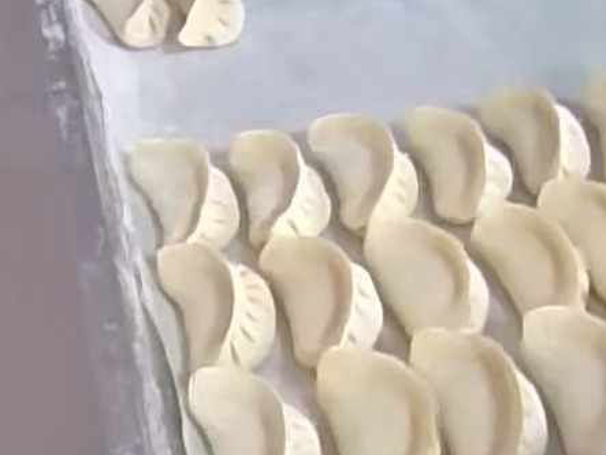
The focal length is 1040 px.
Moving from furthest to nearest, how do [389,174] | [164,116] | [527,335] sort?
[164,116]
[389,174]
[527,335]

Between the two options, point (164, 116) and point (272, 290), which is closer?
point (272, 290)

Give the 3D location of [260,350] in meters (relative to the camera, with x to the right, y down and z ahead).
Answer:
(-0.015, 0.041, 0.352)

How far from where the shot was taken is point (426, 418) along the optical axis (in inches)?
12.65

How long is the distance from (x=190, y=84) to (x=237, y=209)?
0.094 m

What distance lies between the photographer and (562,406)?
1.120 ft

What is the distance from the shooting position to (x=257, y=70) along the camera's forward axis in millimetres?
470

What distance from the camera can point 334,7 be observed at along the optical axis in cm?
50.0

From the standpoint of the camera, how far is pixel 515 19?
500 millimetres

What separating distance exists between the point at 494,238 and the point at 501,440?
7.8 cm

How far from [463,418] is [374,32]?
21.6 cm

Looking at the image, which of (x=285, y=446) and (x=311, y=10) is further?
(x=311, y=10)

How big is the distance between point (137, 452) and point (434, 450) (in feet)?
0.295

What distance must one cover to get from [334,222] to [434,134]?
5.5 centimetres

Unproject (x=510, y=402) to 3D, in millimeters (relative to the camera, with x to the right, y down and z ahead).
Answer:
(62, 52, 329)

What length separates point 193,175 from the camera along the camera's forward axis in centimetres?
39.1

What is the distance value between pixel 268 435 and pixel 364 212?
105mm

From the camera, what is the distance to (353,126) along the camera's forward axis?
1.365 feet

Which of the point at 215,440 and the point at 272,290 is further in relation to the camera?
the point at 272,290

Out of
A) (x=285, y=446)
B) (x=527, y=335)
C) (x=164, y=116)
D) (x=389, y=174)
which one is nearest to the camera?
(x=285, y=446)

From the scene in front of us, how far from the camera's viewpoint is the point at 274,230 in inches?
14.88

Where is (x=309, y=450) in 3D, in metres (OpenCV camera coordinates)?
(0.001, 0.067, 0.322)

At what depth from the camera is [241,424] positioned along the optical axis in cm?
32.4
